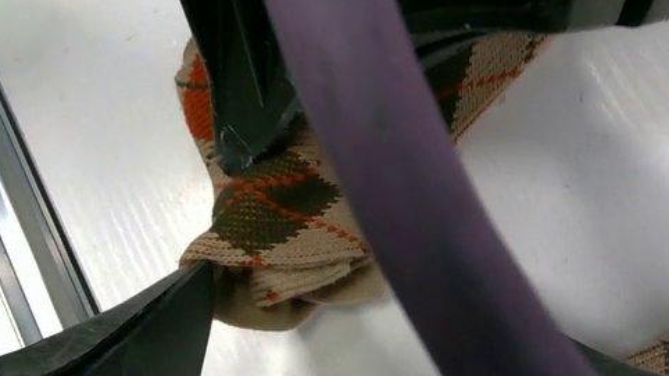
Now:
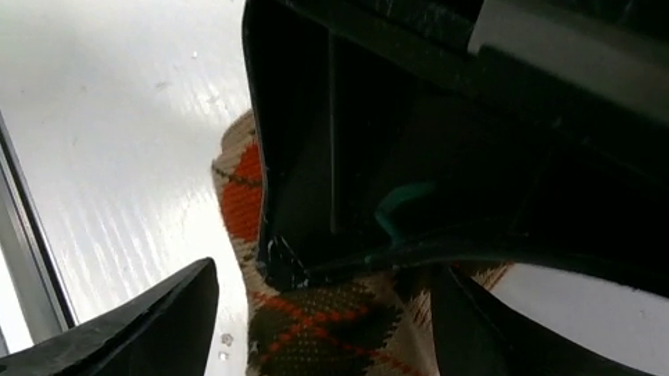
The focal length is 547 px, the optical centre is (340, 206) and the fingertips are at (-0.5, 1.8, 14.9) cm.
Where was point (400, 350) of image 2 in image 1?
[337, 218]
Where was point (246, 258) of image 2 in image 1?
[209, 157]
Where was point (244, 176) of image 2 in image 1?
[197, 81]
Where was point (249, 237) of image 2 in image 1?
[208, 136]
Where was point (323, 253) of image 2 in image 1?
[259, 129]
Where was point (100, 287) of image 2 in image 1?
[89, 218]
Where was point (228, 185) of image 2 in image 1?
[186, 92]
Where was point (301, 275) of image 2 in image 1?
[247, 153]
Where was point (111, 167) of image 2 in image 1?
[94, 114]
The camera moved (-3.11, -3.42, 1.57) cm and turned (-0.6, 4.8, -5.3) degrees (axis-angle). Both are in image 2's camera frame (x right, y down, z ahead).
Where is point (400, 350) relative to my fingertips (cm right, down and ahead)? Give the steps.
Same point in image 1: (337, 218)
Lens distortion: small
With the camera's turn undone = (337, 218) rotated by (0.6, -4.8, 5.3) degrees = (290, 210)
Shift in y = 210 − 350 = -140 px
Pixels from centre = 210 − 206 = 4 px
Depth = (focal length × move down − pixels from centre × move ahead) ÷ shift = (547 × (-3.42) − 4 × 1.57) ÷ (-140) = (-1870.74 − 6.28) ÷ (-140) = -1877.02 ÷ (-140) = 13.4 cm
Right of the camera = (x − centre x) × depth ÷ focal length = (400 − 340) × 13.4 ÷ 547 = 1.5 cm
Down from the camera = (y − centre y) × depth ÷ focal length = (350 − 206) × 13.4 ÷ 547 = 3.5 cm
Offset = (right, down, depth) − fingertips = (1.5, 3.5, 13.4) − (-0.5, 1.8, 14.9) = (2.0, 1.7, -1.5) cm
Is that point where the fingertips would close? maybe
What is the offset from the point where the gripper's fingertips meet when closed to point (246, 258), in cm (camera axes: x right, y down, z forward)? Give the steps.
Same point in image 1: (209, 157)
Lens distortion: small
With the camera's turn undone = (209, 157) rotated by (0.6, -4.8, 5.3) degrees = (165, 136)
Shift in y = 136 − 258 = -122 px
Pixels from centre = 136 − 206 = -70 px
Depth = (focal length × move down − pixels from centre × move ahead) ÷ shift = (547 × (-3.42) − (-70) × 1.57) ÷ (-122) = (-1870.74 − (-109.9)) ÷ (-122) = -1760.84 ÷ (-122) = 14.4 cm
Right of the camera = (x − centre x) × depth ÷ focal length = (246 − 340) × 14.4 ÷ 547 = -2.5 cm
Down from the camera = (y − centre y) × depth ÷ focal length = (258 − 206) × 14.4 ÷ 547 = 1.4 cm
Offset = (right, down, depth) − fingertips = (-2.5, 1.4, 14.4) − (-0.5, 1.8, 14.9) = (-2.0, -0.4, -0.5) cm
Is that point where the fingertips would close? yes
